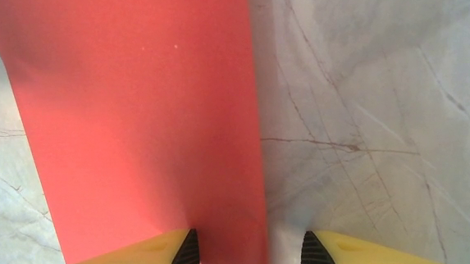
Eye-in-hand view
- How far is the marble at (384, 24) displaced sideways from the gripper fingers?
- It's 1.1 in to the right.
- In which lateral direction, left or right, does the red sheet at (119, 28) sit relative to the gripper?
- Left, no doubt.
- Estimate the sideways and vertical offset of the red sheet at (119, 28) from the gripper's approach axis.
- Shift 1.4 in to the left and 2.3 in up.
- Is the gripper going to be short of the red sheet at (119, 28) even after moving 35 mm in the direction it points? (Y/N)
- N.
